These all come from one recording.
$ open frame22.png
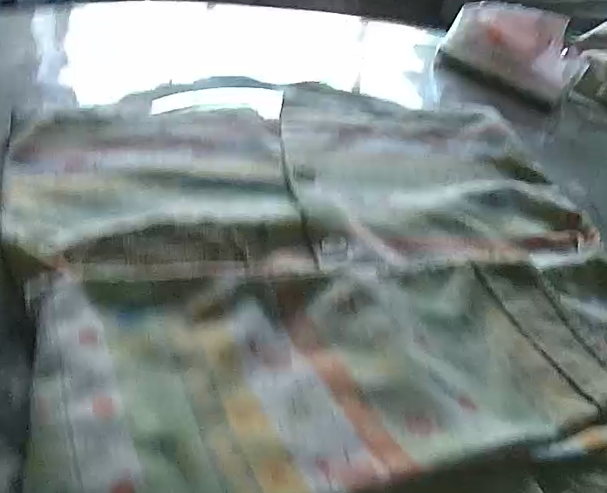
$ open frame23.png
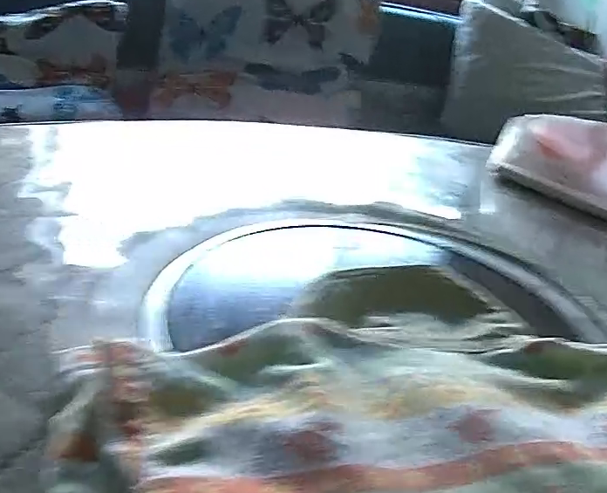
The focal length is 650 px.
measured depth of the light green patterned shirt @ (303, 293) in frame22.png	260 mm.
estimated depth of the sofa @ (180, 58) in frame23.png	1755 mm.
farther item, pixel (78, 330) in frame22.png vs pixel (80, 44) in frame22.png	Pixel (80, 44) in frame22.png.
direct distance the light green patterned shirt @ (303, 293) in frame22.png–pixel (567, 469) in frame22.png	123 mm.
